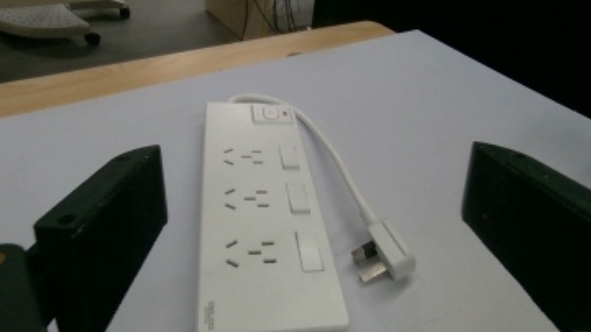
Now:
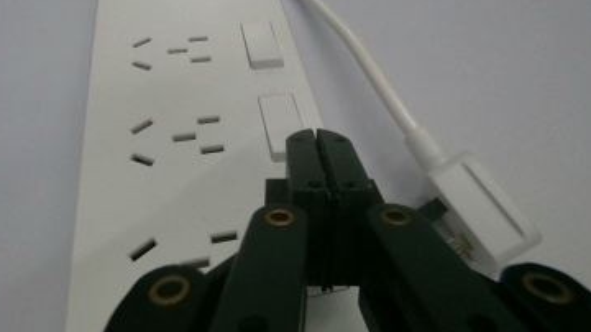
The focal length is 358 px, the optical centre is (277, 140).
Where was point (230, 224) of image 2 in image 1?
[271, 238]
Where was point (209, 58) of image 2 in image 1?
[262, 162]
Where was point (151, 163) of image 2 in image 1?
[234, 208]
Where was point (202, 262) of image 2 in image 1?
[258, 252]
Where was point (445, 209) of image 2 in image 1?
[374, 245]
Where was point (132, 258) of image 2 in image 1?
[227, 247]
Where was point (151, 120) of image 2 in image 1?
[234, 189]
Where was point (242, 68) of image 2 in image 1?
[278, 168]
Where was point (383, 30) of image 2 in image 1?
[358, 154]
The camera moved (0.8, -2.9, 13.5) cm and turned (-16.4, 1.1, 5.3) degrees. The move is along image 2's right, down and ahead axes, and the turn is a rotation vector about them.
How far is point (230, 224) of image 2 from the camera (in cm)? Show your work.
In image 1: (271, 238)
Lens distortion: small
With the camera's turn undone = (271, 238) rotated by (16.4, -1.1, -5.3) degrees = (269, 134)
Shift in y = 134 - 224 = -90 px
Pixels from centre = 134 - 140 = -6 px
Depth = (focal length * move down - pixels from centre * move ahead) / shift = (358 * (-2.9) - (-6) * 13.5) / (-90) = (-1038.2 - (-81)) / (-90) = -957.2 / (-90) = 10.6 cm
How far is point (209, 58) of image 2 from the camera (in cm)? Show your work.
In image 1: (262, 162)
Lens distortion: small
With the camera's turn undone = (262, 162) rotated by (16.4, -1.1, -5.3) degrees = (252, 60)
Shift in x = 252 - 209 = 43 px
Pixels from centre = 252 - 277 = -25 px
Depth = (focal length * move right - pixels from centre * move ahead) / shift = (358 * 0.8 - (-25) * 13.5) / 43 = (286.4 - (-337.5)) / 43 = 623.9 / 43 = 14.5 cm
